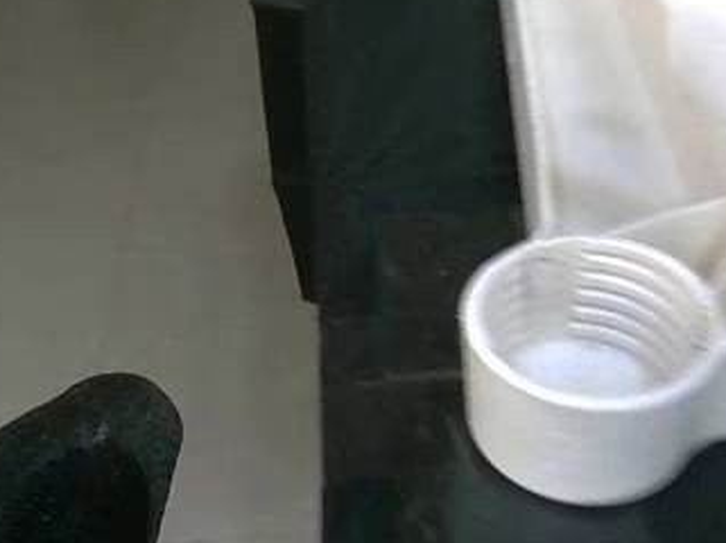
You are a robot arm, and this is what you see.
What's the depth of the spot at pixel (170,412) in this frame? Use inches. roughly 4.0 inches
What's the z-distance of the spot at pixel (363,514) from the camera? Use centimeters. roughly 23.6 centimeters
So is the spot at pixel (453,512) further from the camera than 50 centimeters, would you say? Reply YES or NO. NO
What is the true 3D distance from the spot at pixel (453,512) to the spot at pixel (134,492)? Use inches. roughly 6.3 inches
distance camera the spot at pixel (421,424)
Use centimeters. roughly 25.2 centimeters
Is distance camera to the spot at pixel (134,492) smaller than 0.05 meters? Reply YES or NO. NO
